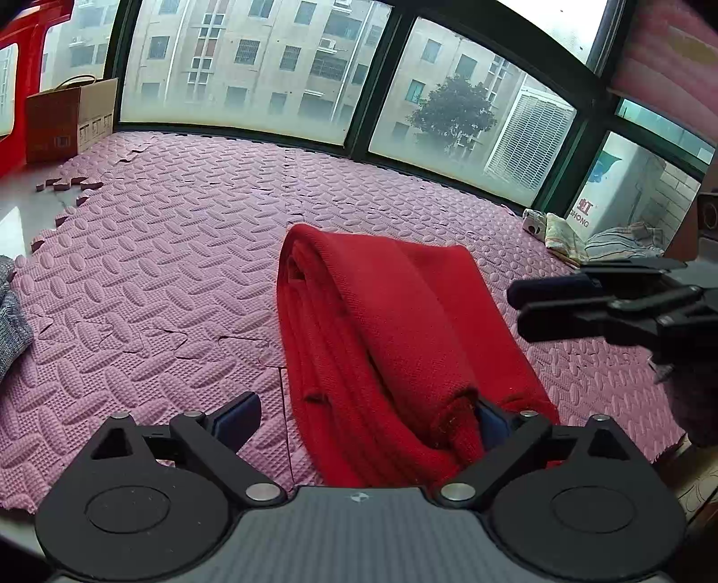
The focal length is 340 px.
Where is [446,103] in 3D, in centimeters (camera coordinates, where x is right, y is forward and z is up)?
(20.7, 66.9, 51.3)

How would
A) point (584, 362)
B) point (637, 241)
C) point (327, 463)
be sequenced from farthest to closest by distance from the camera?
point (637, 241) > point (584, 362) > point (327, 463)

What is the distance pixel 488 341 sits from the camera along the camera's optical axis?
0.195m

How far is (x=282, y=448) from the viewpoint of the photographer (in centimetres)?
16.3

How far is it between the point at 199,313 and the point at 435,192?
1.968 ft

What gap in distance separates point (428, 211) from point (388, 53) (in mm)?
381

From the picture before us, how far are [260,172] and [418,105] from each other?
1.457 ft

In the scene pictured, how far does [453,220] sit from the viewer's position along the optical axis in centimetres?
55.9

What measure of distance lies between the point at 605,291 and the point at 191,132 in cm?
76.8

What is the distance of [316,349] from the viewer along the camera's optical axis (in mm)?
177

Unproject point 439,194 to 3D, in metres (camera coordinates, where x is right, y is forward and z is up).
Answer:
(0.169, 0.676, 0.262)

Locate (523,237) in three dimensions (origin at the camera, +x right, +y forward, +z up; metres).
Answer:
(0.353, 0.652, 0.171)

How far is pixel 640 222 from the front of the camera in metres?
0.584

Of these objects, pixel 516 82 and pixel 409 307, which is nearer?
pixel 409 307

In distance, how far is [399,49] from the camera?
0.541m

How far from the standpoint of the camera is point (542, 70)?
57.8 centimetres

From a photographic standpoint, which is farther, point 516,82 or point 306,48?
point 516,82

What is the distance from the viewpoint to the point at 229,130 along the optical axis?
24.03 inches

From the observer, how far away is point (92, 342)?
0.164m

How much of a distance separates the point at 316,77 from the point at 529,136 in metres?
0.592

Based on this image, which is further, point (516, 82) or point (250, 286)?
point (516, 82)

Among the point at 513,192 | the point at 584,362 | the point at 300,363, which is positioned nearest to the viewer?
the point at 300,363

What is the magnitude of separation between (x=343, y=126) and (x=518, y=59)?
479 millimetres
